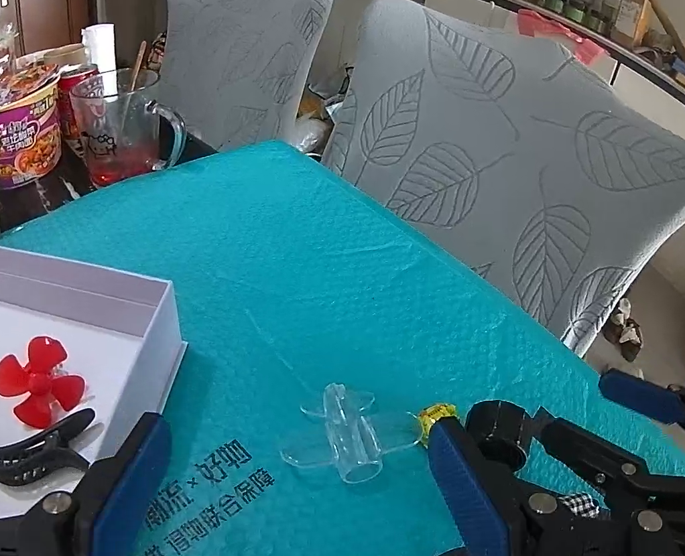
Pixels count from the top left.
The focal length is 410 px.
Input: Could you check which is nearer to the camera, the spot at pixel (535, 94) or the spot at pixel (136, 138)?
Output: spot at pixel (136, 138)
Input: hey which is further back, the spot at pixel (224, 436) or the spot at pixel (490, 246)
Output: spot at pixel (490, 246)
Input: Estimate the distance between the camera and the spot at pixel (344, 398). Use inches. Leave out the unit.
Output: 8.8
